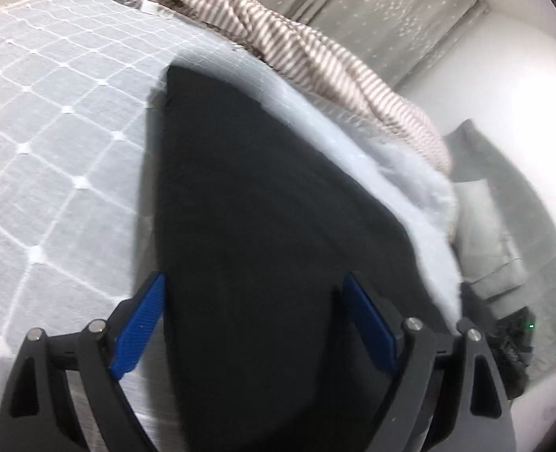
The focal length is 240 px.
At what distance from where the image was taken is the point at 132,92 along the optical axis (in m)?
0.218

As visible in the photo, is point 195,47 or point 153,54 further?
point 195,47

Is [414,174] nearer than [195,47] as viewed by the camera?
No

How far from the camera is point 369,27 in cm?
152.5

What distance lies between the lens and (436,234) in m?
0.842

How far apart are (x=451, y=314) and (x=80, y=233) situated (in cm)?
83.1

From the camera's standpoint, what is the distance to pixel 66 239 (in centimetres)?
11.5

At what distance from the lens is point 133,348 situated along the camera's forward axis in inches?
2.61

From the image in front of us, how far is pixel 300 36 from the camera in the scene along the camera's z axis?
0.568m

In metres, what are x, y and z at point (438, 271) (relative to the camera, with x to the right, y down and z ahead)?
(0.505, 0.149, 0.634)

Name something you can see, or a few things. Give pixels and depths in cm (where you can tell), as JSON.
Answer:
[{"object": "large black garment", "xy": [273, 239]}, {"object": "striped beige blanket", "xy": [305, 44], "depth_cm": 57.0}, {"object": "quilted white mattress", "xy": [35, 150]}]

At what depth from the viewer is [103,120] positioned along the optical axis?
17.6 centimetres

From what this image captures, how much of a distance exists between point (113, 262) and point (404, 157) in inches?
32.77

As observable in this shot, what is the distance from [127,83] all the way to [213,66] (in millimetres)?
226

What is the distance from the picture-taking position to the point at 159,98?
24.4 centimetres

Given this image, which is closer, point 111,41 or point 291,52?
point 111,41

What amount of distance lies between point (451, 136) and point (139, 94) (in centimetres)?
199.3

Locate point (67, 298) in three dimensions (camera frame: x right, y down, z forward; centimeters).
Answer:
(-12.4, 4.6, 10.0)
